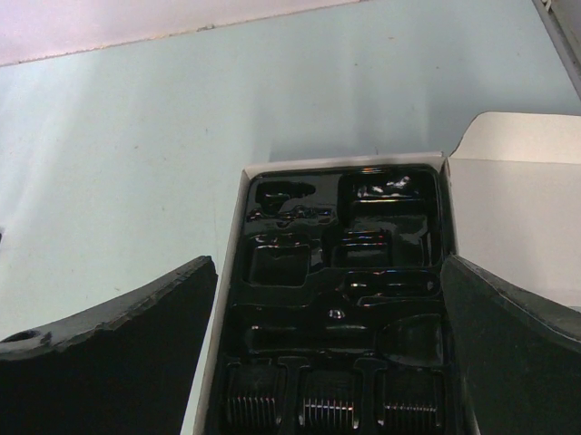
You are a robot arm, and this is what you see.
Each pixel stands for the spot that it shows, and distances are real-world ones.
[INFO] Euclidean distance pixel (445, 70) to pixel (329, 385): 421 millimetres
[INFO] pixel (445, 70) camera depth: 499 millimetres
[INFO] proximity winner pixel (70, 400) vs pixel (491, 90): pixel (70, 400)
[INFO] nearest to cam (pixel (542, 148)|pixel (403, 411)): pixel (403, 411)
